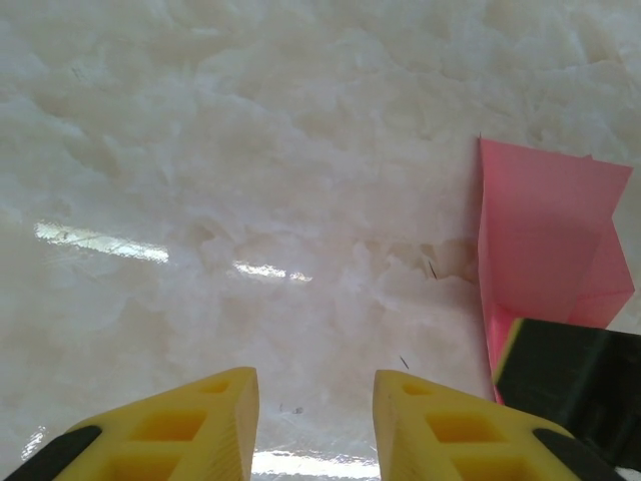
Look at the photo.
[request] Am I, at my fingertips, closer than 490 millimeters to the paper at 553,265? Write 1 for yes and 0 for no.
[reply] 1
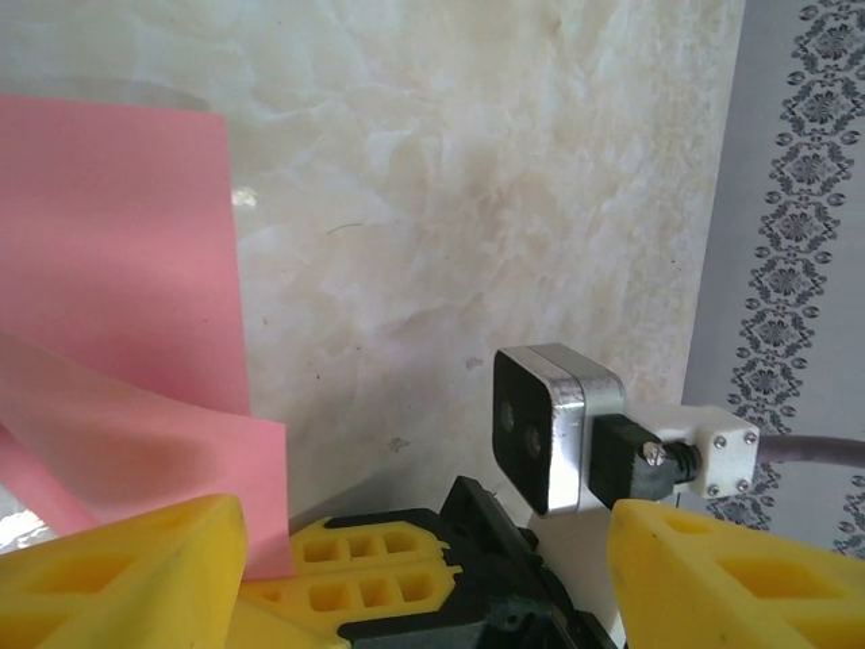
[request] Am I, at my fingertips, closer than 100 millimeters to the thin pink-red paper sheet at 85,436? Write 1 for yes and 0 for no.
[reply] 1
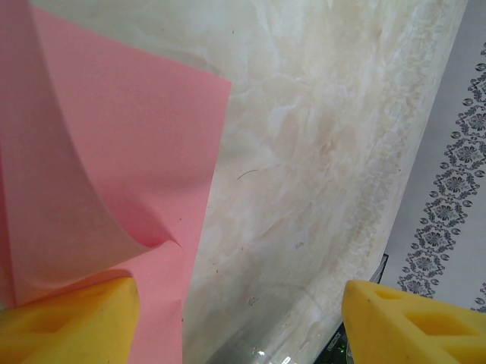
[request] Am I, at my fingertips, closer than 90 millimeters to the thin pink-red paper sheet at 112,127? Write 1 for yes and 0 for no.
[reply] 1
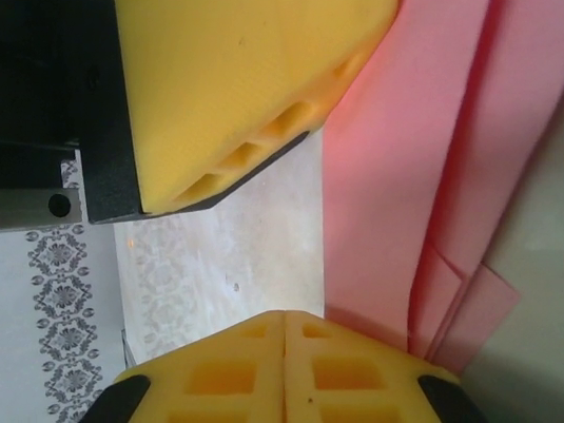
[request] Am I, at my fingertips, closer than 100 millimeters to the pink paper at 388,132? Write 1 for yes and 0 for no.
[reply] 1
